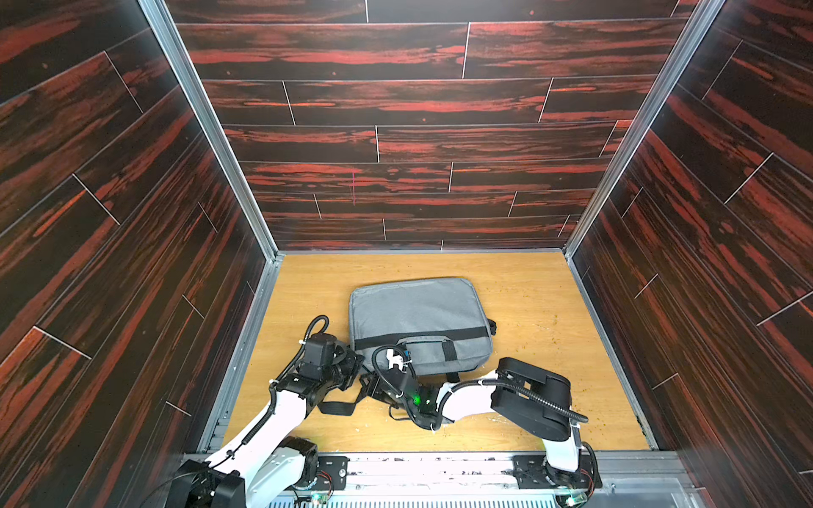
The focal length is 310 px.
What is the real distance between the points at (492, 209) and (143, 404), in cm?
109.3
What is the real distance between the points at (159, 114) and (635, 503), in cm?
140.8
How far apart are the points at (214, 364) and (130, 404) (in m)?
0.28
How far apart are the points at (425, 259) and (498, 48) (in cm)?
68.3
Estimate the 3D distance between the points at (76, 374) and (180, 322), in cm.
25.8
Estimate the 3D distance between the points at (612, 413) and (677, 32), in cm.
95.0
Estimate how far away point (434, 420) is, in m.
0.65
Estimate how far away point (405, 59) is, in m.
0.74
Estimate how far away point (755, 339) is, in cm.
59.3
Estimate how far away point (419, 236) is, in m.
1.20
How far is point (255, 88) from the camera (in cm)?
79.6
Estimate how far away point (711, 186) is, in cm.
67.9
